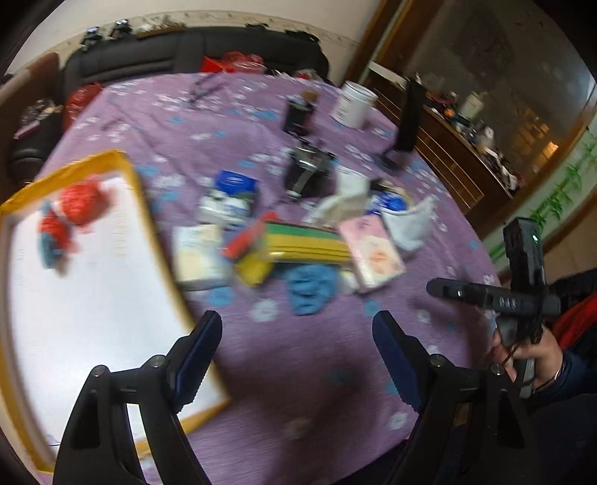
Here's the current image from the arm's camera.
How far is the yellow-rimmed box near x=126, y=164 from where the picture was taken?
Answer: About 20.2 centimetres.
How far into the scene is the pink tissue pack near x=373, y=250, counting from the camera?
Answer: I'd say 23.3 centimetres.
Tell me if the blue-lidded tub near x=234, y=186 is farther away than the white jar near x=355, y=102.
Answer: no
